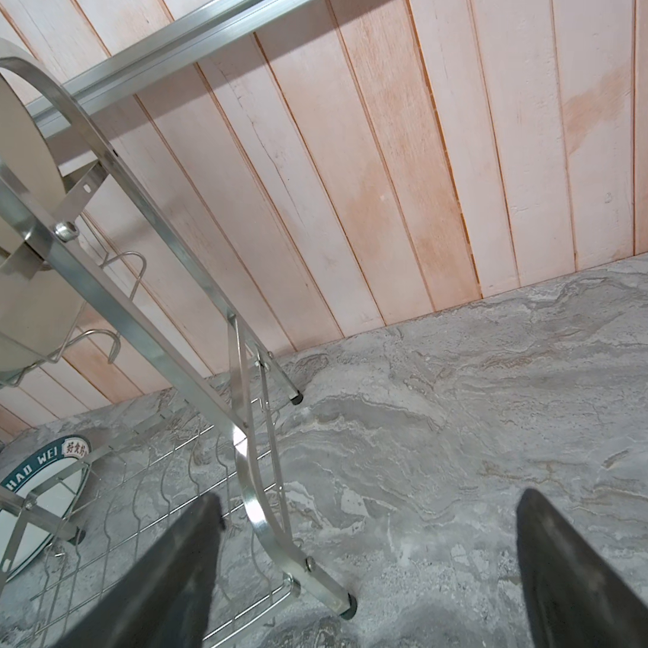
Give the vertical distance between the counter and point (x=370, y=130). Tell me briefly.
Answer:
It's 23.9cm up.
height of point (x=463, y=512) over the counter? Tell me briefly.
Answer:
It's 0.0cm up.
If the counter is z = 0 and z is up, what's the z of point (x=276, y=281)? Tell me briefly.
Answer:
It's 11.3cm up.
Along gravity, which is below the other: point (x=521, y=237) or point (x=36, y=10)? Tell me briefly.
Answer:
It's point (x=521, y=237).
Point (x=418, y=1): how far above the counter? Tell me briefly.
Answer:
Its height is 32.2cm.
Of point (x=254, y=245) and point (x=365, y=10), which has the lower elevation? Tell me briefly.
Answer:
It's point (x=254, y=245).
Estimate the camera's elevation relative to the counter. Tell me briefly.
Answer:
It's 37.1cm up.
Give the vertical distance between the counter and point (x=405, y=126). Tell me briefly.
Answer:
It's 23.1cm up.
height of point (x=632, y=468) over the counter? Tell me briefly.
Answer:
It's 0.0cm up.
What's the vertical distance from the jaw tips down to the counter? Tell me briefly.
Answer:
The drop is 27.9cm.
